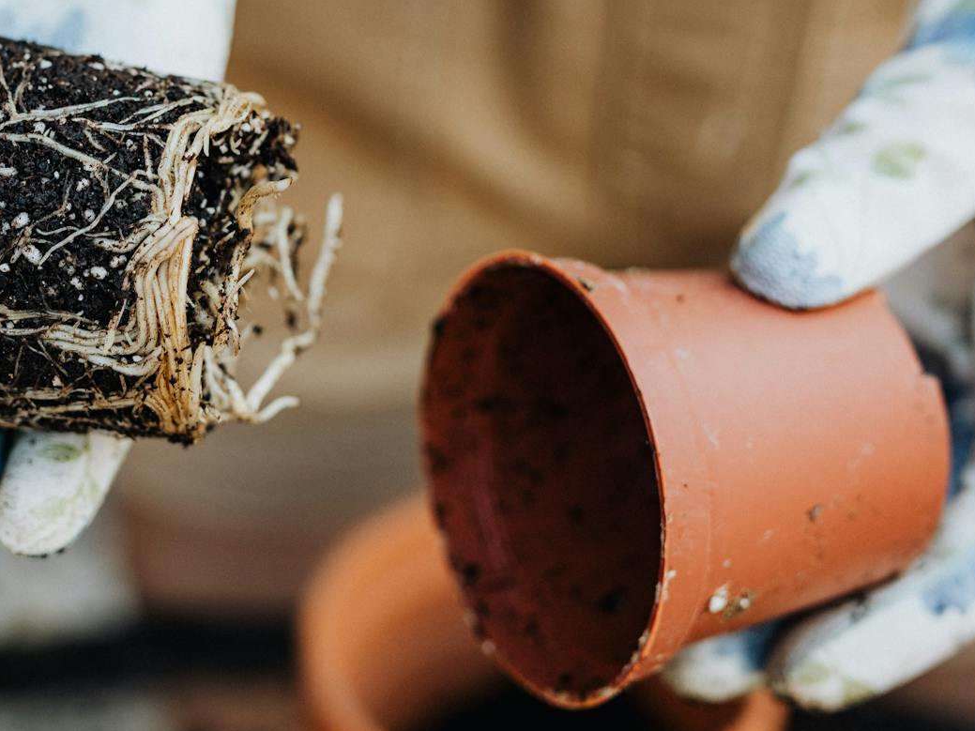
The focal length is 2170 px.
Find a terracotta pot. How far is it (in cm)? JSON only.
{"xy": [666, 462], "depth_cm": 37.1}
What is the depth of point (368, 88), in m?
0.537
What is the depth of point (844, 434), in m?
0.392
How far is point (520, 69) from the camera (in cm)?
53.2
